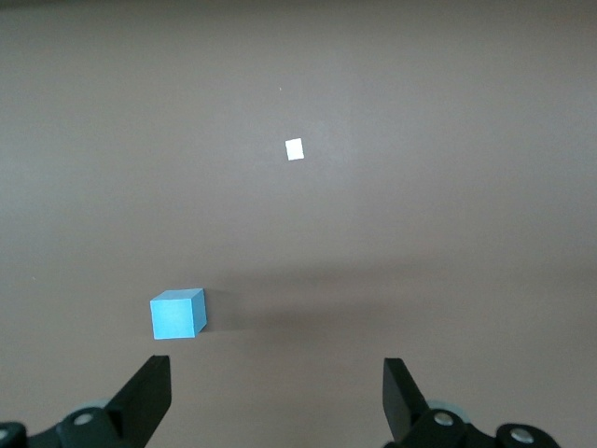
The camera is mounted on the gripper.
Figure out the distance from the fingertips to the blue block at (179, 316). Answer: 0.402 meters
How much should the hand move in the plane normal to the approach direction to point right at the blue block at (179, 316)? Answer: 0.167 meters left, 0.098 meters down
